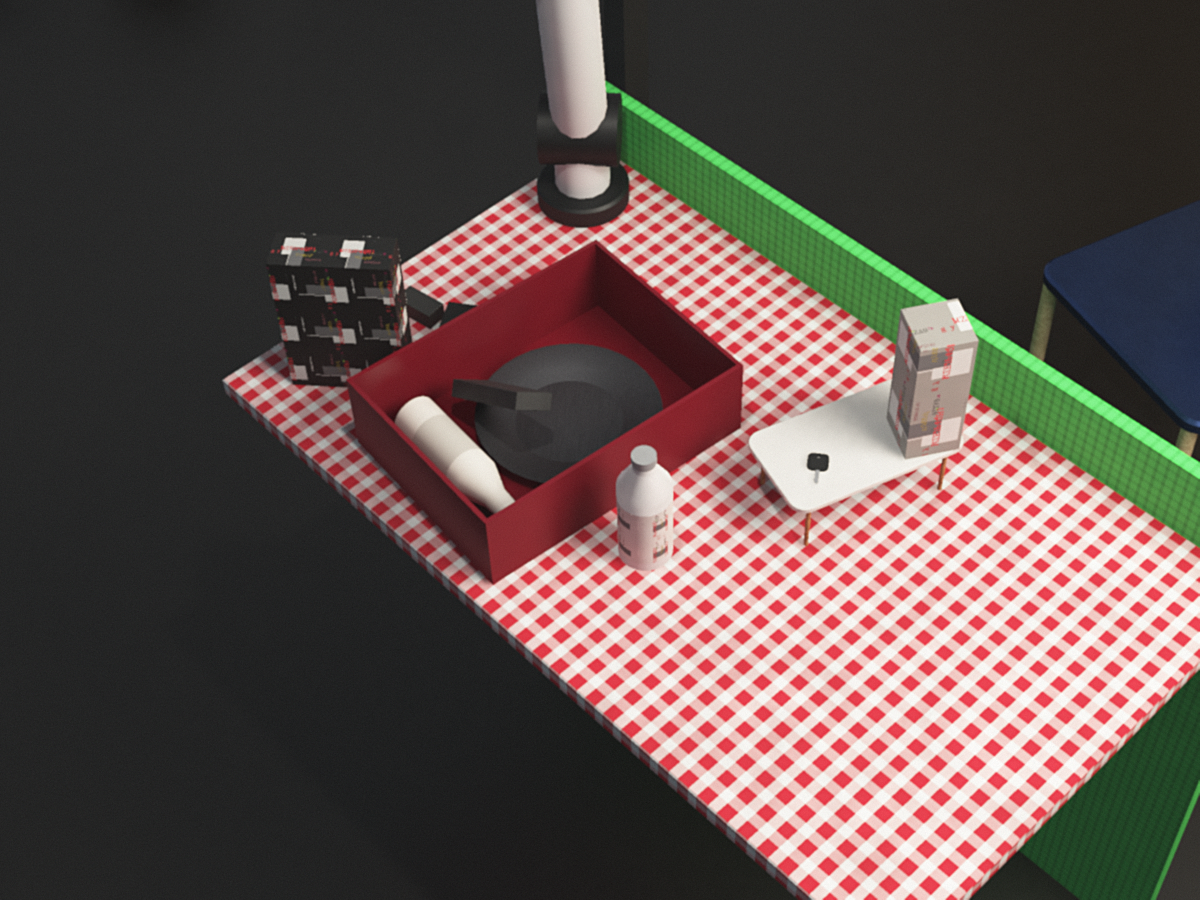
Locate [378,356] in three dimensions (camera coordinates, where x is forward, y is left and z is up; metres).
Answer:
(2.484, 0.290, 0.122)

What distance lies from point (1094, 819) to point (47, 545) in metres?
1.94

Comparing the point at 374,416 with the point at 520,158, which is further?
the point at 520,158

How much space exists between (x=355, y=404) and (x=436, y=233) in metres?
1.71

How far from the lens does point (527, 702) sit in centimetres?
328.4

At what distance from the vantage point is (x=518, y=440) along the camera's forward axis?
2458 millimetres

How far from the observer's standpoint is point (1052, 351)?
12.426 ft

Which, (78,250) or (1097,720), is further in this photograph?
(78,250)

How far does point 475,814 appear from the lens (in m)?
3.14

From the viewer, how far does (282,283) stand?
2397mm

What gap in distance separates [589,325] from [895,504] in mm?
502

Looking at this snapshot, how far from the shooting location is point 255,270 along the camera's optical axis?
13.140 feet

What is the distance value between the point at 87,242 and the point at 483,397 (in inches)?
77.36

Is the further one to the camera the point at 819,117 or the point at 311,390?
the point at 819,117

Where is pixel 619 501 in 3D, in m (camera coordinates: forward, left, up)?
(2.251, -0.023, -0.061)

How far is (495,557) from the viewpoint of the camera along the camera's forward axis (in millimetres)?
2283

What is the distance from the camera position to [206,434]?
3708 mm
